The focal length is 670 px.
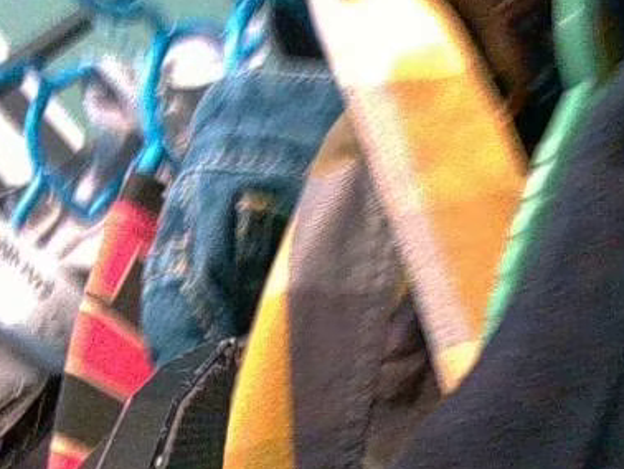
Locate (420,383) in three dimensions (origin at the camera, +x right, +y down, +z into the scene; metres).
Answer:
(0.026, 0.035, 0.154)

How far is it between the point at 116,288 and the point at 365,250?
0.346 ft

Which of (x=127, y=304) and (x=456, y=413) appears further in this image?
(x=127, y=304)

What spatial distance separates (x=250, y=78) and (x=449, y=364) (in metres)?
0.118

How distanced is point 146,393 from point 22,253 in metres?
0.233

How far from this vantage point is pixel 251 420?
14.6 cm

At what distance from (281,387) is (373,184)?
0.053 meters

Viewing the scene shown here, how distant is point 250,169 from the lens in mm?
191

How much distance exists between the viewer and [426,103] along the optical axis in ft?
0.498

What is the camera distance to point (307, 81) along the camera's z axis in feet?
0.682

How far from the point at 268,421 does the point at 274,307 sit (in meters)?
0.026

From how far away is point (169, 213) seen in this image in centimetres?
19.6

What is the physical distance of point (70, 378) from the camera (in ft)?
0.728

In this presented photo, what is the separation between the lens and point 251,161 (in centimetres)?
19.4

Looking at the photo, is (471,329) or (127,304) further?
(127,304)

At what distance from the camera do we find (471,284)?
0.453 feet

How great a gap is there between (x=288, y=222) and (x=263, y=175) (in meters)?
0.015

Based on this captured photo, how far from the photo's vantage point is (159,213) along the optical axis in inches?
9.39

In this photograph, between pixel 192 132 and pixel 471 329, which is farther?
pixel 192 132

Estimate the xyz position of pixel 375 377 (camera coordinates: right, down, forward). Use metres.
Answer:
(0.015, 0.033, 0.151)

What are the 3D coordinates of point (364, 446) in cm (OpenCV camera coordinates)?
(1.2, 4.8, 14.7)
